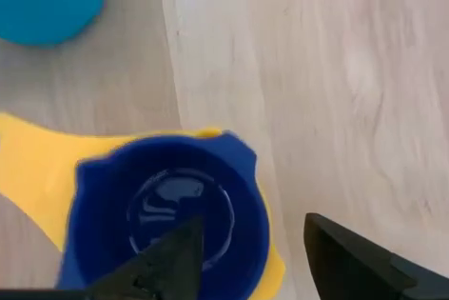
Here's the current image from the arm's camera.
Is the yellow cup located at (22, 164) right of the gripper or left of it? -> left
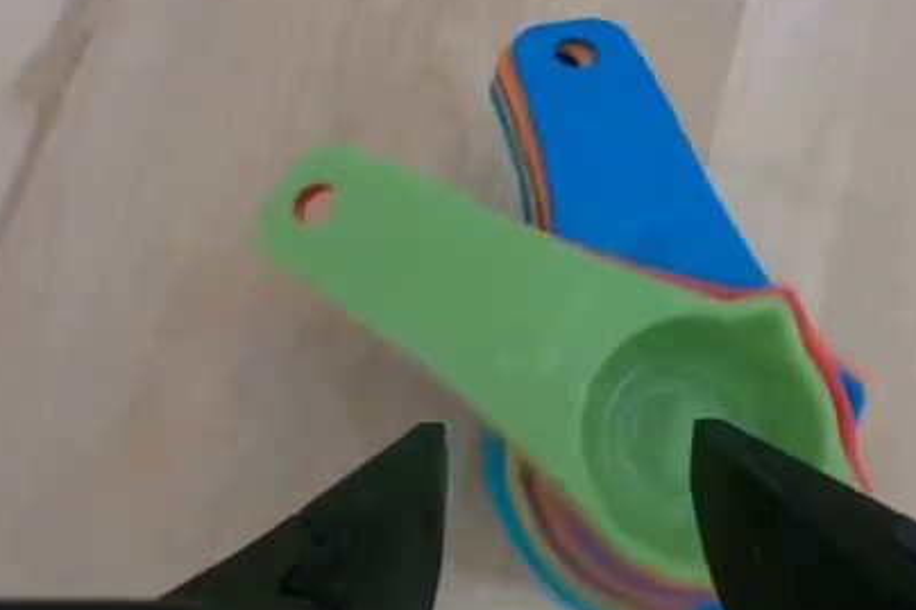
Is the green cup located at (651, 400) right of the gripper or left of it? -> right
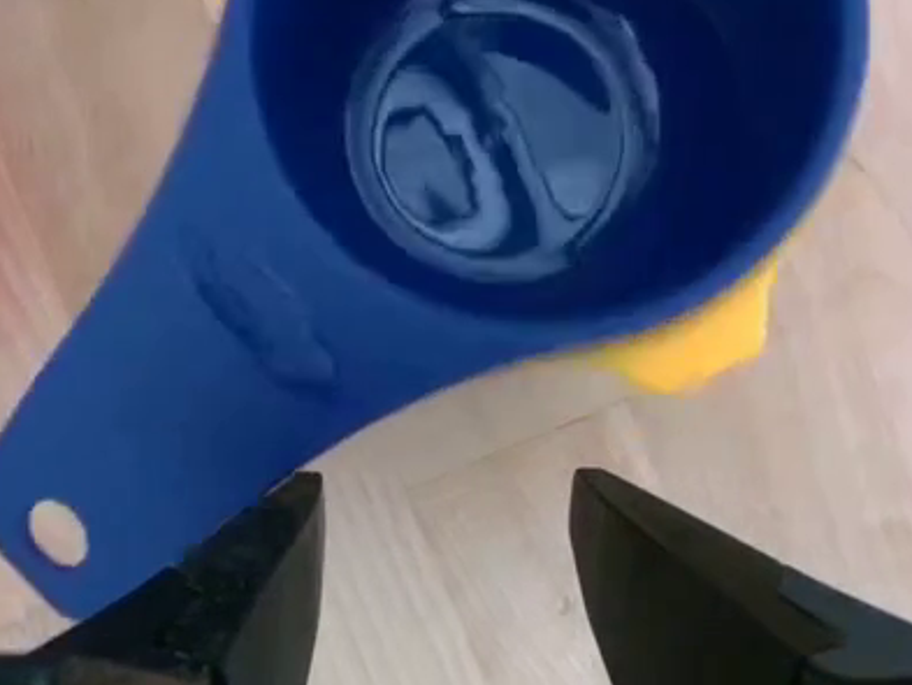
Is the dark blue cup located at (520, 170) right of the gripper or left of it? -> right
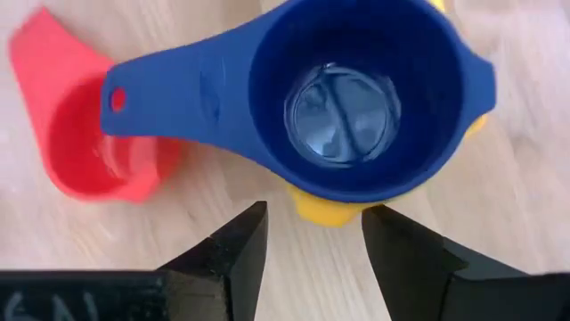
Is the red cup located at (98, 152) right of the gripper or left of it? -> left
